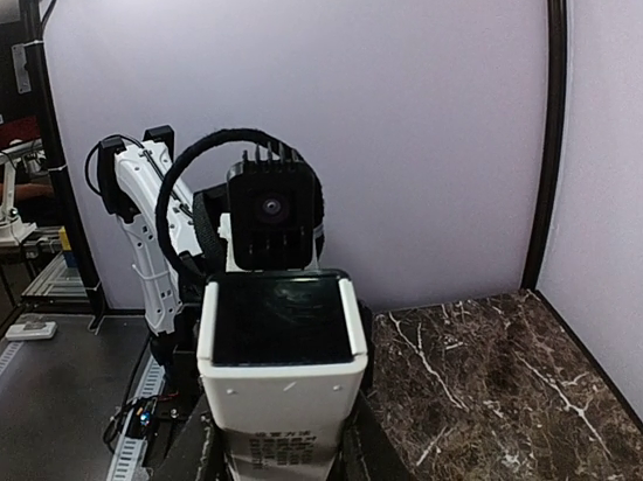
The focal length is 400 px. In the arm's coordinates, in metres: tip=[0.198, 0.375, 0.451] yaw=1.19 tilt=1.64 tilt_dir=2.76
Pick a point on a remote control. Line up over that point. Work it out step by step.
Remote control: at (282, 376)
Where the gripper would land: (280, 404)
Error right in the picture ≈ 0.001 m
Error up in the picture ≈ -0.017 m (as if seen from straight overhead; perspective puts the point's pixel above the landing spot)
Picture right, in the arm's axes = (cos(yaw), sin(yaw)) = (cos(1.19), sin(1.19)) = (0.372, 0.928)
Picture up, in the arm's axes = (-sin(yaw), cos(yaw)) = (-0.928, 0.372)
Move = error right * picture right + error up * picture up = 0.001 * (0.372, 0.928) + (-0.017) * (-0.928, 0.372) = (0.016, -0.005) m
New position = tip + move = (0.198, 0.375) + (0.016, -0.005) = (0.214, 0.370) m
Length of the move = sqrt(0.016^2 + (-0.005)^2) = 0.017 m
Lined up before the move (within 0.02 m)? 0.017 < 0.02, so yes
